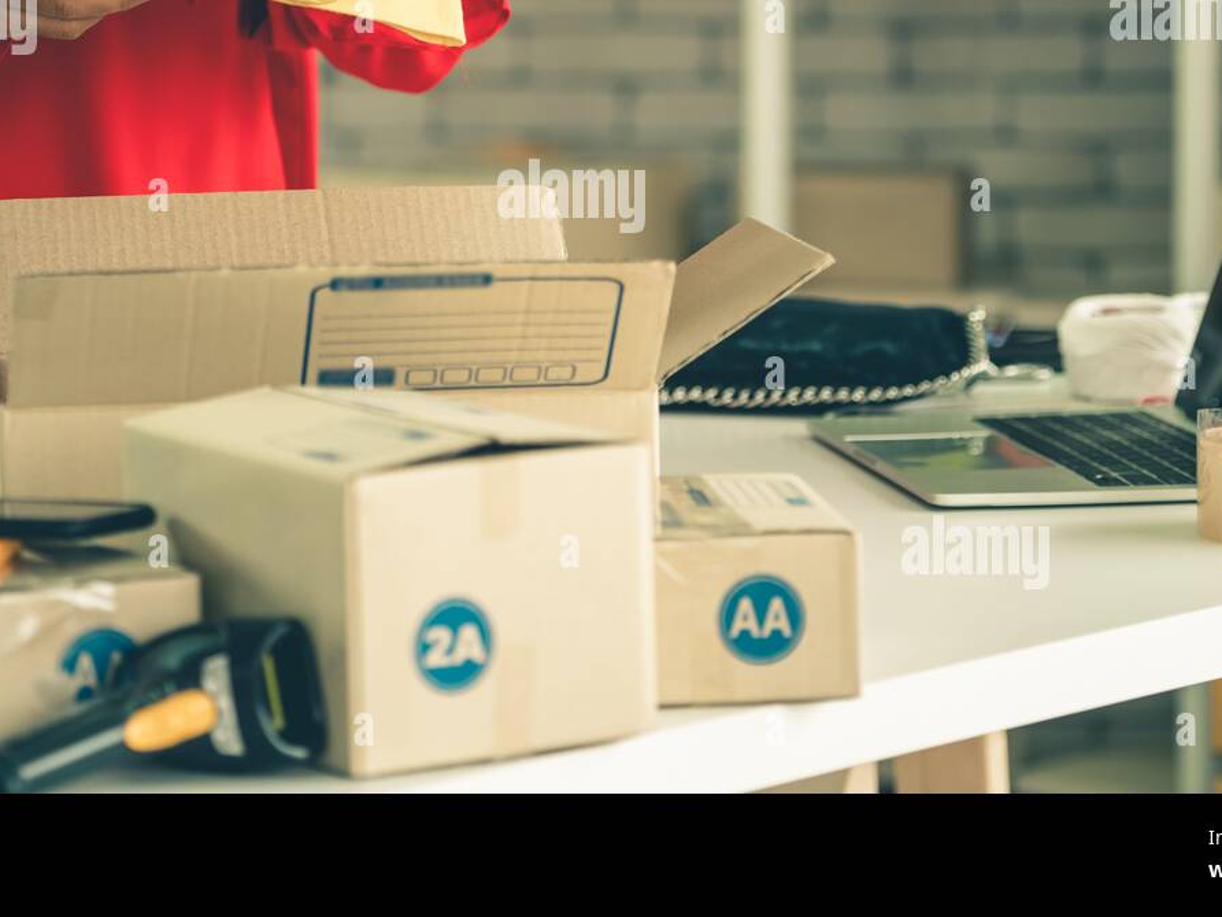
When you look at this picture and think about how far things are from the camera, which would you say is nearer, the surface at (x=287, y=211) or the stacked cardboard box @ (x=421, y=562)?
the stacked cardboard box @ (x=421, y=562)
Can you tell how far the black fabric pouch @ (x=833, y=358) is from the camera, in cm? A rough figure will do. Spell it out.
two hundred seventeen centimetres
camera to the barcode scanner @ (x=178, y=710) distance pls
[cm] A rough figure will do. Spell it out.
one hundred thirty-three centimetres
I'm wondering how far the open cardboard box @ (x=306, y=313) is from the black fabric pouch @ (x=833, y=358). [cm] A rough figure will do. Spell it out.
seventy-five centimetres
Checking: how far is the stacked cardboard box @ (x=421, y=562) from the barcode scanner @ (x=178, y=710), in cm? A rough figure will do. Spell it out.
twelve centimetres
